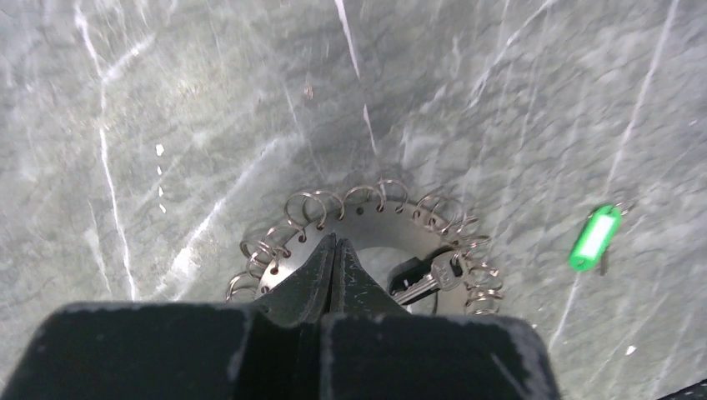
how long the green-tagged key is?
(1) 4.9 cm
(2) 2.3 cm
1
Estimate depth: the green-tagged key.
(1) 2.3 cm
(2) 10.8 cm
(3) 23.5 cm
(4) 5.0 cm
3
